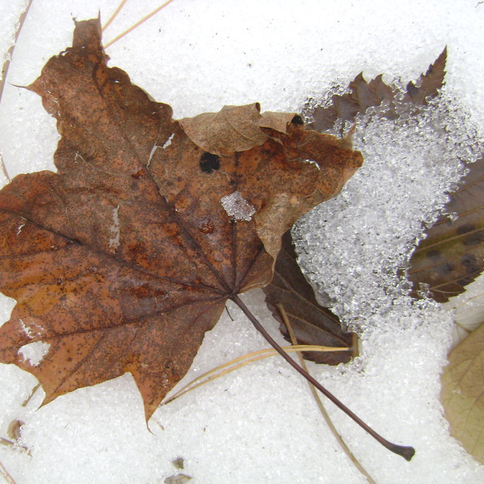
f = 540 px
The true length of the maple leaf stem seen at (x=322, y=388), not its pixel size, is 63 mm.
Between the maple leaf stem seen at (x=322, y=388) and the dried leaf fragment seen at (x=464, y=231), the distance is 58 mm.
